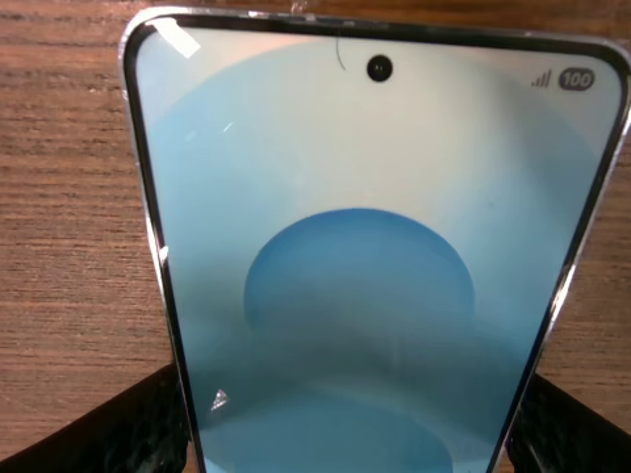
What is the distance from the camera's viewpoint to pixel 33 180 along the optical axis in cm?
7.7

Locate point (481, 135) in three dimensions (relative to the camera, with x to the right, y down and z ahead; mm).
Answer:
(23, -14, 58)

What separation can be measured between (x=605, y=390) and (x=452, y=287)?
0.180ft

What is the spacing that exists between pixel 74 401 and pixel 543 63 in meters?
0.12

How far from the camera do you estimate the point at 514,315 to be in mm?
72

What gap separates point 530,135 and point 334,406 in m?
0.06

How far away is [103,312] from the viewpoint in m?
0.09

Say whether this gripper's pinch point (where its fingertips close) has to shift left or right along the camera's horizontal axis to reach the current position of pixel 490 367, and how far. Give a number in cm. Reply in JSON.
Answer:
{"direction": "right", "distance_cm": 2.5}

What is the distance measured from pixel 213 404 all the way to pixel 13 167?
0.06 metres

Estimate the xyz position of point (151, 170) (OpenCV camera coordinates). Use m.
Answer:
(-0.024, -0.010, 0.065)

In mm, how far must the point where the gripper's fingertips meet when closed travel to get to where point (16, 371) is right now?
74

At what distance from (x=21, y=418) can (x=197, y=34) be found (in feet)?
0.34

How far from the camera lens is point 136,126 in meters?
0.06

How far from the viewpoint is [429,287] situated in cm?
7.0

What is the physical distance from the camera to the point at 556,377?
8.9 centimetres

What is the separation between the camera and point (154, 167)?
6.4cm

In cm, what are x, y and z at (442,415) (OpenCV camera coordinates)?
(2.5, 3.6, 8.3)

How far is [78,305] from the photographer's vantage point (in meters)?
0.09

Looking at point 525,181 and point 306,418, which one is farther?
point 306,418

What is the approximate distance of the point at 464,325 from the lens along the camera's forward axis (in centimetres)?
7.3

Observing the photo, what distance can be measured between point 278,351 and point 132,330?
0.04 metres

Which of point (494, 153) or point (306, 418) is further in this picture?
point (306, 418)

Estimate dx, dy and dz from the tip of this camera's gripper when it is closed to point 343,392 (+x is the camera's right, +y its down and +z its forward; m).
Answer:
(-0.002, -0.004, -0.014)
